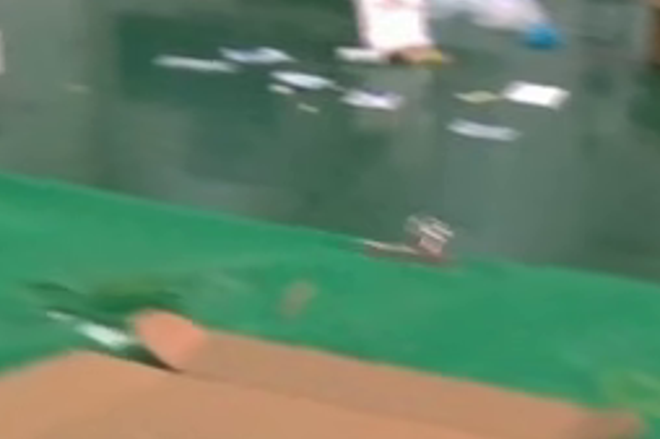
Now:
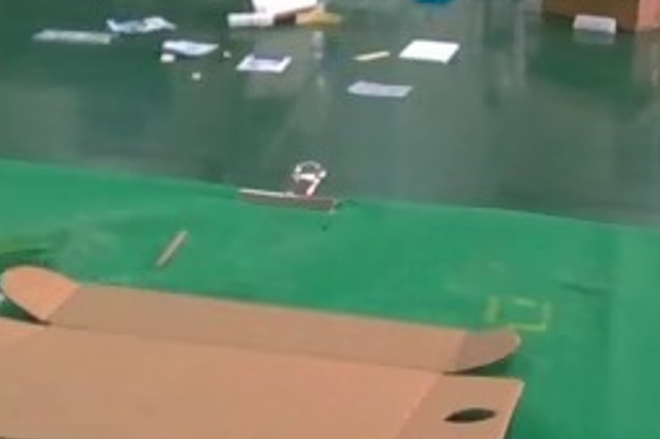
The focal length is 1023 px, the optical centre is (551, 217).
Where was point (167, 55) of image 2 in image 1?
[280, 86]
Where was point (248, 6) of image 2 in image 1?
[358, 41]
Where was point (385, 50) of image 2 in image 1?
[491, 91]
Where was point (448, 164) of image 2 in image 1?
[547, 209]
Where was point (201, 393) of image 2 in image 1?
out of view
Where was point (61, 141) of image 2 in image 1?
[175, 165]
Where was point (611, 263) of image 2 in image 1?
out of view
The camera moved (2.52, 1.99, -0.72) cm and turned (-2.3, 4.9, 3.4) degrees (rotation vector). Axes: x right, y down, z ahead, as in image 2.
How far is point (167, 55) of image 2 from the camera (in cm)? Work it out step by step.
Match in image 1: (280, 86)
Lens distortion: small
With the camera's turn undone = (280, 86) rotated by (2.3, -4.9, -3.4) degrees = (173, 59)
Parallax in x = 173 - 167 = 6 px, too small to triangulate
Depth by eye: about 346.3 cm
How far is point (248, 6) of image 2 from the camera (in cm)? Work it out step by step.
Match in image 1: (358, 41)
Lens distortion: small
With the camera's turn undone = (358, 41) rotated by (2.3, -4.9, -3.4) degrees = (252, 9)
Parallax in x = 252 - 248 = 4 px, too small to triangulate
Depth by eye: about 400.9 cm
